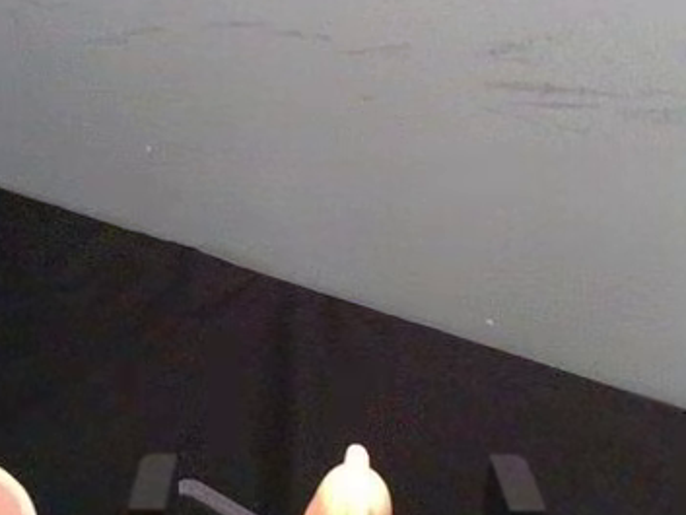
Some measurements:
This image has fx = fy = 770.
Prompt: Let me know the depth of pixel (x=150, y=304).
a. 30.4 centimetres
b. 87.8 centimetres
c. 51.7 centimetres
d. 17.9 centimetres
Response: c. 51.7 centimetres

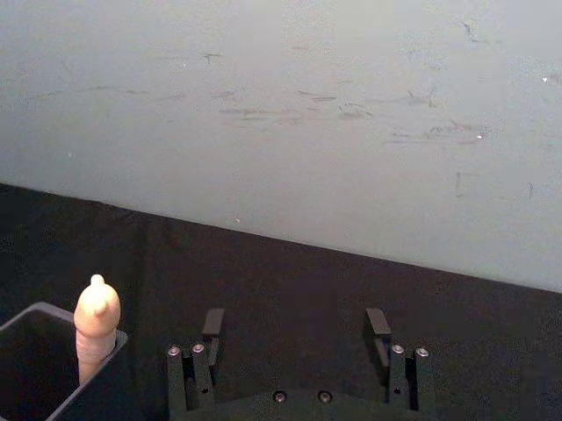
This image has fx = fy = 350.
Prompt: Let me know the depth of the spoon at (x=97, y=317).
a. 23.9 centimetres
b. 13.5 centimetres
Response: b. 13.5 centimetres

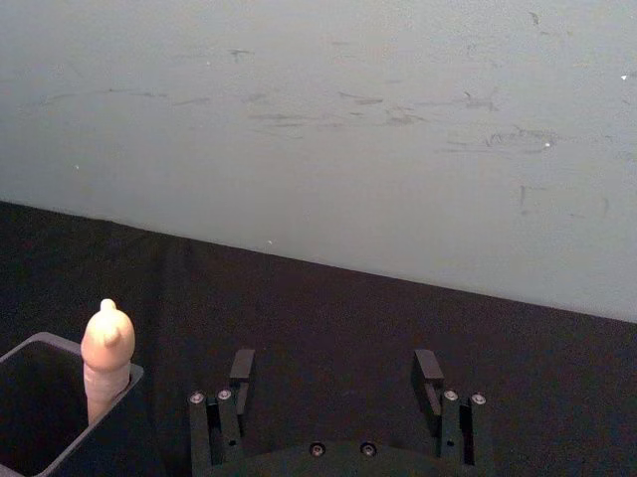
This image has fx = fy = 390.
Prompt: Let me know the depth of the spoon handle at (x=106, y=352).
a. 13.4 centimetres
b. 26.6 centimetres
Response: a. 13.4 centimetres

